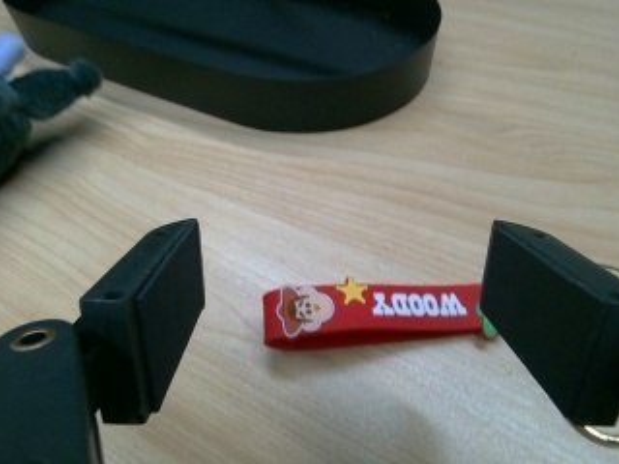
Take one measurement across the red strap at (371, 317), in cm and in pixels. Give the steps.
True span ≈ 1.8 cm
Edges: (368, 284), (374, 340)
Span in pixels = √((374 - 368)² + (340 - 284)²) = 56 px
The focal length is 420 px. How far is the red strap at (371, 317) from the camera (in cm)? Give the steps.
Depth = focal length · true span / span in pixels = 420 · 1.8 / 56 = 13.5 cm
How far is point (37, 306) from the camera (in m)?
0.150
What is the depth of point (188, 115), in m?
0.225
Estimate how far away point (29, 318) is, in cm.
14.7
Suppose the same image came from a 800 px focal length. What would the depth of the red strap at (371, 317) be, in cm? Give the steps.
Depth = focal length · true span / span in pixels = 800 · 1.8 / 56 = 25.7 cm
